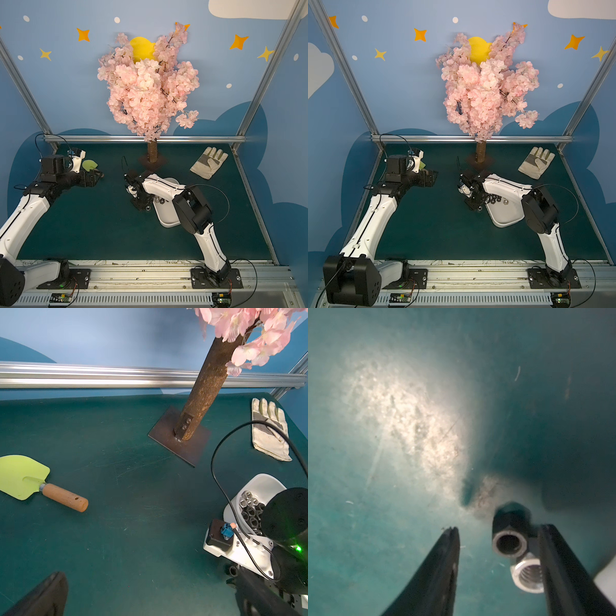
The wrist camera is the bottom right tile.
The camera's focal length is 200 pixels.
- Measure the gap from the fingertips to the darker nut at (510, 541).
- 12 millimeters
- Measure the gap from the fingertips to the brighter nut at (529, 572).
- 28 millimeters
